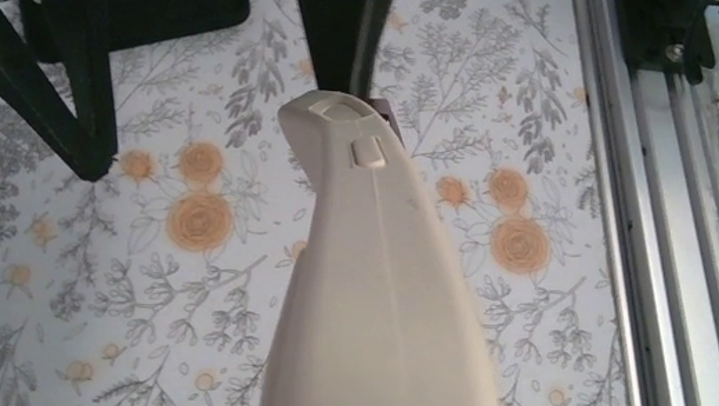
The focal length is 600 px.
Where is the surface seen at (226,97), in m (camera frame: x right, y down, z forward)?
(-0.090, -0.072, 0.407)

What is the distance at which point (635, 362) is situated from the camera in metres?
0.366

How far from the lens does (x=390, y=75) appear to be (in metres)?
0.429

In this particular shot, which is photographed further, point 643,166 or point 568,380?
point 643,166

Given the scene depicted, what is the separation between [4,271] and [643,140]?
433 mm

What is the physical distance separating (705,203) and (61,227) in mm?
424

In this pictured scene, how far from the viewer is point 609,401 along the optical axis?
1.163 feet

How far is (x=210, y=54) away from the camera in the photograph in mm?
419

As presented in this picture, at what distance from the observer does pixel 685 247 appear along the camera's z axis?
1.305ft

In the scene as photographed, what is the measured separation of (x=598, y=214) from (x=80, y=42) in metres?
0.334

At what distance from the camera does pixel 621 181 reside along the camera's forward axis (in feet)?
1.370

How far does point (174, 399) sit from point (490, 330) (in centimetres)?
18.6

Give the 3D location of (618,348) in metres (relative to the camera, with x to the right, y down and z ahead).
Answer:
(0.161, 0.091, 0.368)

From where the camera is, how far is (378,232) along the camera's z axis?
60 millimetres

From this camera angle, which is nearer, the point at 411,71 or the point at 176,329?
the point at 176,329

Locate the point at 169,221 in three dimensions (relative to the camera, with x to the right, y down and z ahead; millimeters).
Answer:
(-116, 11, 367)

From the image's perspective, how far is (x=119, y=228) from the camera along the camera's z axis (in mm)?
362

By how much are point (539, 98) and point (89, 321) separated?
1.096ft

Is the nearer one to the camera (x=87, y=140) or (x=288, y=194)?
(x=87, y=140)

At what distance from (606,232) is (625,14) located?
186mm

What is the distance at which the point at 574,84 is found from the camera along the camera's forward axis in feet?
1.465

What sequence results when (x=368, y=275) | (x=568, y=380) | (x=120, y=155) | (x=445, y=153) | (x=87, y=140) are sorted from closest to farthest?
(x=368, y=275), (x=87, y=140), (x=568, y=380), (x=120, y=155), (x=445, y=153)

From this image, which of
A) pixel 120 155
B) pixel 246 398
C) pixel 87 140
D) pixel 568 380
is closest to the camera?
pixel 87 140
